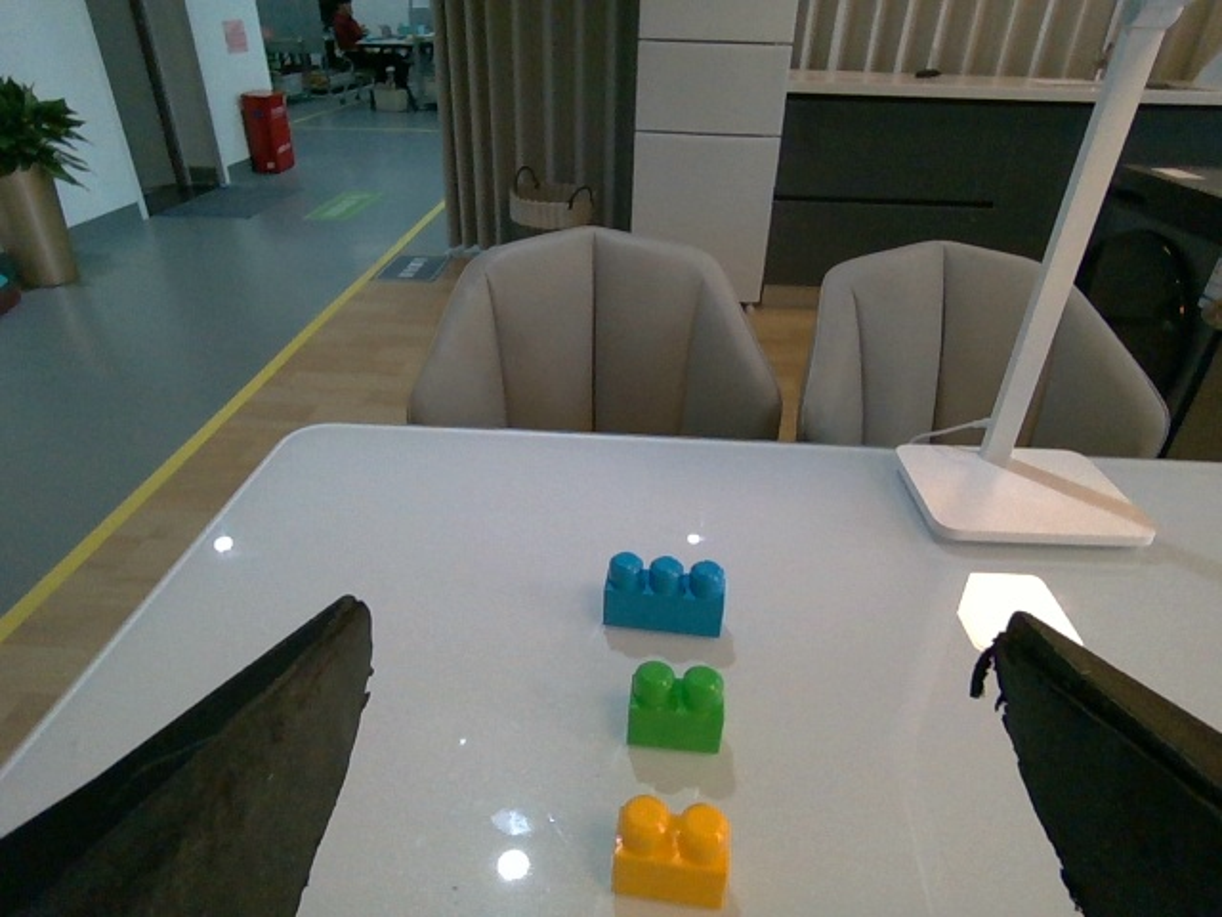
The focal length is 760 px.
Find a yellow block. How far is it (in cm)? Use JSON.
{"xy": [673, 849], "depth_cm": 40.4}
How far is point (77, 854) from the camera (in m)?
0.06
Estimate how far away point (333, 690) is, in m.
0.09
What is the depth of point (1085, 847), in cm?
8.3
